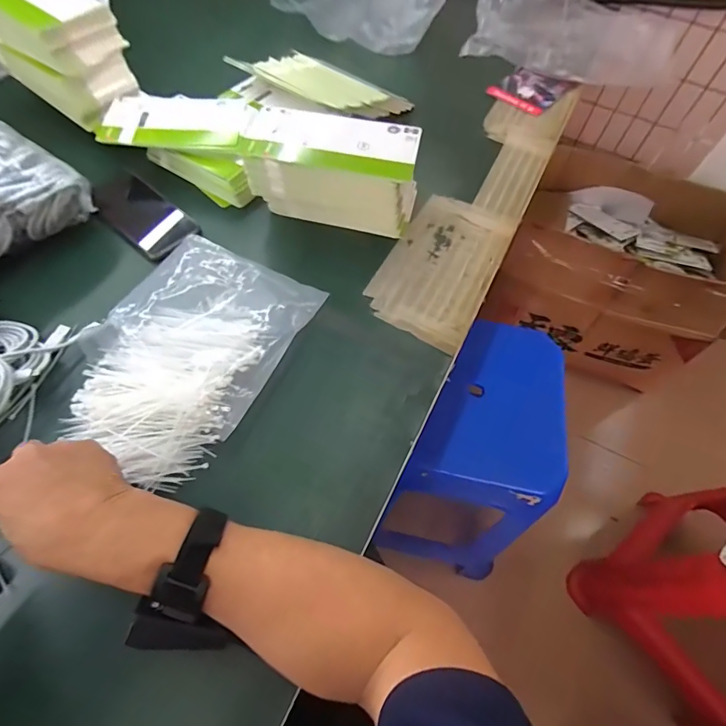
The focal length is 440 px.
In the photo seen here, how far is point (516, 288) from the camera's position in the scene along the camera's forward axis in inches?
45.24

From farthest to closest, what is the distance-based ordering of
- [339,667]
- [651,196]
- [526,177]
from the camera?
1. [651,196]
2. [526,177]
3. [339,667]

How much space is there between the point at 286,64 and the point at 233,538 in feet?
2.12

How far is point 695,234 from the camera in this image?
117.3cm

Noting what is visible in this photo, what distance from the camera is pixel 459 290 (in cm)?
53.7

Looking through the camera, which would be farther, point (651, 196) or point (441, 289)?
point (651, 196)

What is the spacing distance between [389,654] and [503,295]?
1.01 metres

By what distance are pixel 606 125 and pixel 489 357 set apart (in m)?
0.76

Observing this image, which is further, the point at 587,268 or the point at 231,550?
the point at 587,268

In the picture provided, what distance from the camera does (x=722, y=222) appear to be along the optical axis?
3.690 feet

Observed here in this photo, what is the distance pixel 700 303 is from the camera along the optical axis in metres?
0.98

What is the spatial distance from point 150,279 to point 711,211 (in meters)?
1.32

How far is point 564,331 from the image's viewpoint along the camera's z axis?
119.5 centimetres

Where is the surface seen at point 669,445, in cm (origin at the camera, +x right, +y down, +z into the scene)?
(110.9, 29.8, 158.4)

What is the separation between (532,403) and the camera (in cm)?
70.9

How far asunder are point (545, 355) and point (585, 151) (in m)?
0.69

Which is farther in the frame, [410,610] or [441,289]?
[441,289]

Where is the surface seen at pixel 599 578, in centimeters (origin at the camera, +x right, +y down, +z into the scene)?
(54.9, 49.8, 101.4)

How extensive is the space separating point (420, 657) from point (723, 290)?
104.0cm

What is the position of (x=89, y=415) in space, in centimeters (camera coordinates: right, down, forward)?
(-26.7, 5.1, 42.7)

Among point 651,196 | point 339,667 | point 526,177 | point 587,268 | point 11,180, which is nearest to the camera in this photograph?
point 339,667

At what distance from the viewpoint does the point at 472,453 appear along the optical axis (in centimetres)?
66.8

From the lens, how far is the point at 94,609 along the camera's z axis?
40.2 cm
